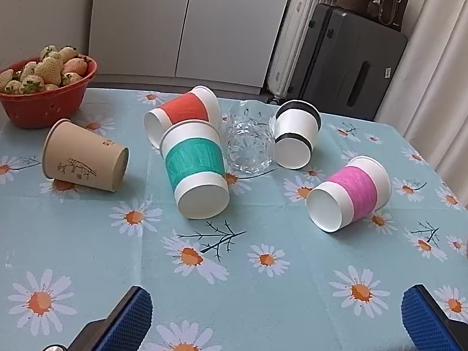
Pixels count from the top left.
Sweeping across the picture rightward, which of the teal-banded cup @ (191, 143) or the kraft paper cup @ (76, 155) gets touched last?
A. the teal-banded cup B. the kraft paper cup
A
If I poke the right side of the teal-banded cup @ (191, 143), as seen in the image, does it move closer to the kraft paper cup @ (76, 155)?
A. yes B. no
A
